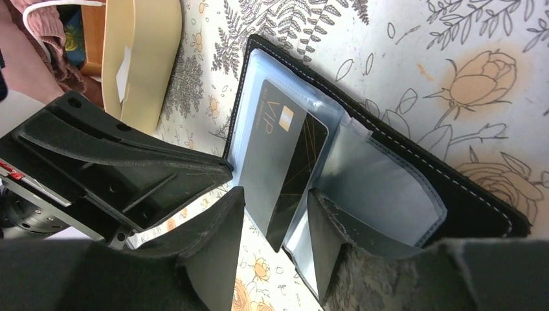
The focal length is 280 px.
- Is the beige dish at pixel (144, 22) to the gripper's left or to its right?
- left
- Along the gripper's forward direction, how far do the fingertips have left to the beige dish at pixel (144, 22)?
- 14.8 centimetres
